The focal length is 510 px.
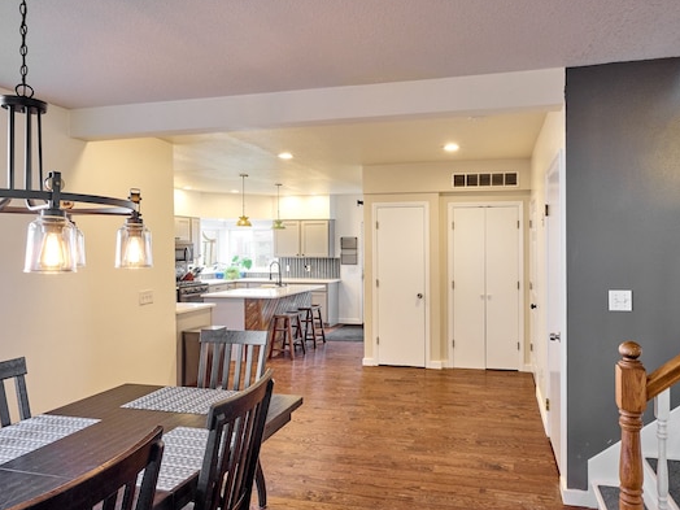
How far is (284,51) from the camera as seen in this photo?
2643 mm

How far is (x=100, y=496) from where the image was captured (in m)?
1.01

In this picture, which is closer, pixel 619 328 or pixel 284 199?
pixel 619 328

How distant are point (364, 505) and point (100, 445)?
63.2 inches

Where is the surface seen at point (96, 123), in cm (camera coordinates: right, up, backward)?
(-173, 93, -365)

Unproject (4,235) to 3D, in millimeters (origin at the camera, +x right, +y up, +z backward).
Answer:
(-2077, 120, -3150)

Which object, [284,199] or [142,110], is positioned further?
[284,199]

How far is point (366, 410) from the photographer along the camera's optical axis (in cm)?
460

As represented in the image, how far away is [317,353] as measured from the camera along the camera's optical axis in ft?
23.9

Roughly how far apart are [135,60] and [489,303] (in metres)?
4.77

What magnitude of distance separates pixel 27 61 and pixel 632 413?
3240mm

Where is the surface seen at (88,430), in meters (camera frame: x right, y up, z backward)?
(-1.00, -0.70, -2.01)

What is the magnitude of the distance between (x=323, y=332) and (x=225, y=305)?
2242 millimetres

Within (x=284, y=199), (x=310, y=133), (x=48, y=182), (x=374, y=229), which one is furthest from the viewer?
(x=284, y=199)

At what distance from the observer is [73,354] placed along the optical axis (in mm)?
3626

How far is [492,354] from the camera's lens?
6.19m

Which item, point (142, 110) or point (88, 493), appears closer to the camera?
point (88, 493)

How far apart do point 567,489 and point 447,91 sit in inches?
94.7

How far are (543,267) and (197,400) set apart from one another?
2996 millimetres

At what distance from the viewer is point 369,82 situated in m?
3.14

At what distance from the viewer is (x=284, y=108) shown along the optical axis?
131 inches

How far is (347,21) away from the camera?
90.4 inches

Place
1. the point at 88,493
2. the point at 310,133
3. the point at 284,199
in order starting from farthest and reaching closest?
the point at 284,199 > the point at 310,133 > the point at 88,493
